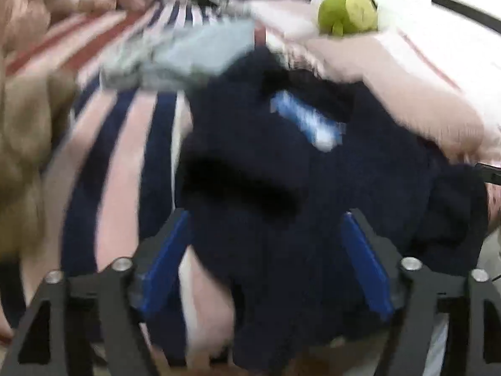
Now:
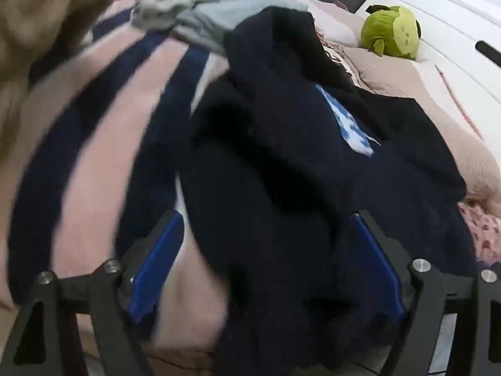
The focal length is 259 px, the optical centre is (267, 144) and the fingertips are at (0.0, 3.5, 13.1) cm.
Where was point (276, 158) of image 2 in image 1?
[252, 179]
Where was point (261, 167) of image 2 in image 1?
[242, 189]
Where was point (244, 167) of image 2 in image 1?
[227, 195]
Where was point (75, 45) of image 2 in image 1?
[63, 128]
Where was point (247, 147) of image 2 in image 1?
[226, 177]
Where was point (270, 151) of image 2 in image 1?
[246, 174]
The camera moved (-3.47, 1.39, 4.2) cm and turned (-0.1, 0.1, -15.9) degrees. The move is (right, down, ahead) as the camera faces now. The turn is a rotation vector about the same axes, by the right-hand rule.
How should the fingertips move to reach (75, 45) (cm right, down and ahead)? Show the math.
In image 1: (63, 128)
Lens distortion: too large to triangulate
Depth ≈ 19.3 cm
Right of the camera ≈ -19.3 cm
Down from the camera ≈ -9.9 cm
Offset = (right, down, depth) − fingertips = (-19.3, -9.9, 19.3) − (0.0, 3.5, 13.1) = (-19.3, -13.4, 6.2) cm
Between the fingers? no
